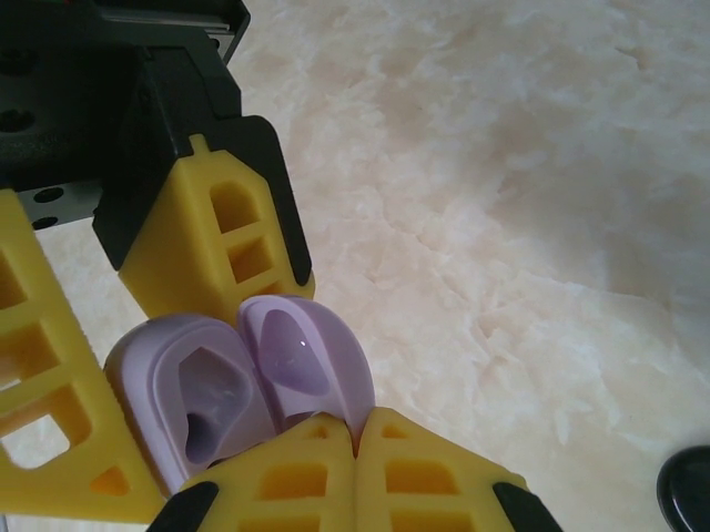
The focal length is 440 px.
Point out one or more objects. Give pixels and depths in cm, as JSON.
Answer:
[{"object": "marbled bench", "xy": [533, 222], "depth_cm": 28.5}, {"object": "small lilac plastic charging case", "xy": [200, 399], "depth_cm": 8.4}]

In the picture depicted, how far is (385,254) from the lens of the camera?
1.035ft

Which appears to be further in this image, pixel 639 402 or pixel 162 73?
pixel 639 402

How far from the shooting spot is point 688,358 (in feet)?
0.744

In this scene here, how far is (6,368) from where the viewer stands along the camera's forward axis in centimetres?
6.6

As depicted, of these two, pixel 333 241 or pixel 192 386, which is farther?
pixel 333 241

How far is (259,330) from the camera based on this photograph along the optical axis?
0.087 m

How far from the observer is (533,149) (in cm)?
30.4

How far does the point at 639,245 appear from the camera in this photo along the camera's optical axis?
0.256 metres

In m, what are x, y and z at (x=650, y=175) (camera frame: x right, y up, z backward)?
(0.183, 0.059, -0.268)

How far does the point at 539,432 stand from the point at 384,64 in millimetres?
320

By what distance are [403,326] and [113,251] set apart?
0.668 ft

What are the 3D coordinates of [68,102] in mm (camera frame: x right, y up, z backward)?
(-54, 32, -82)

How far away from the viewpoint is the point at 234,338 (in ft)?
0.283

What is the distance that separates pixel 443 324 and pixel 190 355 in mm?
216

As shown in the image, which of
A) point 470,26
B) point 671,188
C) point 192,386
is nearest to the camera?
point 192,386

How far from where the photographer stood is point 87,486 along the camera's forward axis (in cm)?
6.7

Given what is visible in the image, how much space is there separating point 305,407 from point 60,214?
8.2 cm
